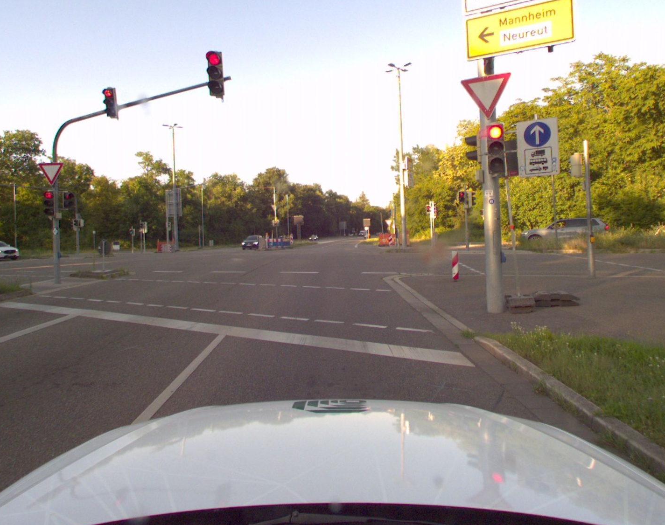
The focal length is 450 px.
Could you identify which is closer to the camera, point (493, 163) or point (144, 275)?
point (493, 163)

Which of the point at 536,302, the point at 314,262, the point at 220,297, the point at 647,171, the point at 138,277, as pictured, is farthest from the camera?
the point at 647,171

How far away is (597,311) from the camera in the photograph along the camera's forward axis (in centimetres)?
747

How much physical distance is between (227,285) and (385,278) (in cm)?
461

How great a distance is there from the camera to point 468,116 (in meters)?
7.70

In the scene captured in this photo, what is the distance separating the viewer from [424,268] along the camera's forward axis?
15945 millimetres

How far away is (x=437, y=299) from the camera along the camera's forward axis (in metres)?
9.51

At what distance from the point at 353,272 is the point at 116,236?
62.3 meters

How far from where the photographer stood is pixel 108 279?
53.0ft

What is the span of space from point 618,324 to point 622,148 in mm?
47805

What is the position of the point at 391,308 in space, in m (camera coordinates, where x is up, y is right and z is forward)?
(-0.84, 1.08, 8.56)

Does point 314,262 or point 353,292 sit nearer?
point 353,292

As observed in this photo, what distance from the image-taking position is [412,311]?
27.0 ft

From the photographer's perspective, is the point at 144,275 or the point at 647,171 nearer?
the point at 144,275

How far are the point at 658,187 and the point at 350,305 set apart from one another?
39.2m

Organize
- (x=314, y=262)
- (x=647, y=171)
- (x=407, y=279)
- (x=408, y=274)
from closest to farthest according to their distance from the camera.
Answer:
(x=407, y=279), (x=408, y=274), (x=314, y=262), (x=647, y=171)

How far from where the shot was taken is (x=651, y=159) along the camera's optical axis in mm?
43454

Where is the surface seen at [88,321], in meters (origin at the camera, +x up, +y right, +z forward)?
(-1.03, -4.36, 8.07)

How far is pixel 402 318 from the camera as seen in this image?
7.67 m

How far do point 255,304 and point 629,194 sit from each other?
40.2 meters

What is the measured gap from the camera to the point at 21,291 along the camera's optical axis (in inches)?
467

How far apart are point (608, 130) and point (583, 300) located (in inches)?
1922

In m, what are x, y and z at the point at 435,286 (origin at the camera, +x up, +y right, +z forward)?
(-0.57, 2.52, 11.26)
